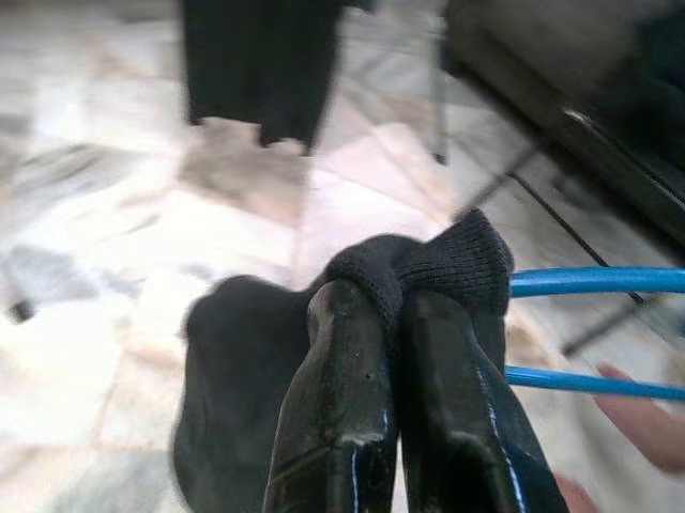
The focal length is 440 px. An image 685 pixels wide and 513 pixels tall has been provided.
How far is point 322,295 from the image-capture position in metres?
0.09

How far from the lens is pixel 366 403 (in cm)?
5.9

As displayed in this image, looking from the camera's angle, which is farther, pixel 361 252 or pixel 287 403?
pixel 361 252

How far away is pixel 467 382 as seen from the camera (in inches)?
2.46

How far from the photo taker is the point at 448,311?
79 mm

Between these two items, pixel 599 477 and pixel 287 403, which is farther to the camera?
pixel 599 477

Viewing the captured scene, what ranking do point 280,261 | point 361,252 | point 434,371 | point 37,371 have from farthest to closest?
point 280,261
point 37,371
point 361,252
point 434,371

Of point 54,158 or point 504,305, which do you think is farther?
point 54,158

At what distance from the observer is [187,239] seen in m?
0.94

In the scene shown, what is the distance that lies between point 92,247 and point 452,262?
962 millimetres

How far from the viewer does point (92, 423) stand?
28.00 inches

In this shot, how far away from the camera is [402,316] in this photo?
0.267 feet

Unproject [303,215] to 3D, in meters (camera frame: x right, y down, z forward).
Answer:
(-0.100, -0.099, 1.047)

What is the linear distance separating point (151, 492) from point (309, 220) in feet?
2.03

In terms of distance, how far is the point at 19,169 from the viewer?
3.151 ft

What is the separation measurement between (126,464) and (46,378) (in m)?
0.21

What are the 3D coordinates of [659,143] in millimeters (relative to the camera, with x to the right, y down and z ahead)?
(588, -212, 811)

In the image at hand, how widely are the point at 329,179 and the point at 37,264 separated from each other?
66.5cm

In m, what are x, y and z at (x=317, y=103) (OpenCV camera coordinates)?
(-0.056, -0.310, 0.879)

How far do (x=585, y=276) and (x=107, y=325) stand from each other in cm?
87.3

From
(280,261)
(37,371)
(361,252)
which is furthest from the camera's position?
(280,261)

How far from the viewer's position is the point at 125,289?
2.804 ft

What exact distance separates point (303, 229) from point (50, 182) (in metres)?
0.56
